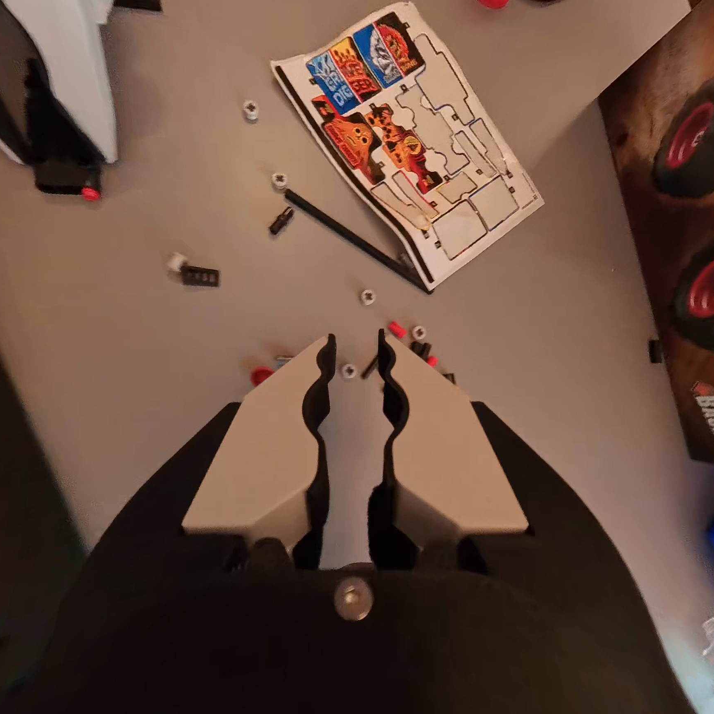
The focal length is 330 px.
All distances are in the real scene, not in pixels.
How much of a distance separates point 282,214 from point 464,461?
5.90 inches

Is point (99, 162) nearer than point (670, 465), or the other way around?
point (99, 162)

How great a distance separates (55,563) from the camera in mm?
129

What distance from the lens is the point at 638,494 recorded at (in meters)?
0.215

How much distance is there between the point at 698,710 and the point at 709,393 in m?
0.211

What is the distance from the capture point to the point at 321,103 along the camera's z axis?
0.616 ft

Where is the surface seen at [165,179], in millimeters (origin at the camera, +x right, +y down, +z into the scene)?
(-93, -86, 165)

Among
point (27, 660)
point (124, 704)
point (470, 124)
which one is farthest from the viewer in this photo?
point (470, 124)

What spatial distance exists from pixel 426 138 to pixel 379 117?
1.17 inches

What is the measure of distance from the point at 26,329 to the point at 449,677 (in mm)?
194

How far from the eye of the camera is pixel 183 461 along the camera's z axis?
0.246 ft

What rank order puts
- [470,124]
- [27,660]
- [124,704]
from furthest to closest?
[470,124], [27,660], [124,704]

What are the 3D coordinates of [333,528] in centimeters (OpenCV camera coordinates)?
(-1.2, 8.9, 16.8)

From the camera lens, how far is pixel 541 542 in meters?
0.059

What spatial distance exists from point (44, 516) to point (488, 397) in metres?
0.217

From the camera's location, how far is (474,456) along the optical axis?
0.077 meters

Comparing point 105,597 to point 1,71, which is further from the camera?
point 1,71

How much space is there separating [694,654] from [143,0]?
19.74 inches

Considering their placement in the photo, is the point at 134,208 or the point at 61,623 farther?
the point at 134,208

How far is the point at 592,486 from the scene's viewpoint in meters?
0.207

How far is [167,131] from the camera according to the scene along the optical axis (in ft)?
0.550

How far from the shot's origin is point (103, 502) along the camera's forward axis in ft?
0.475

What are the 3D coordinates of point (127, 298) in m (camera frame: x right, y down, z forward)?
(-0.107, -0.027, 0.156)
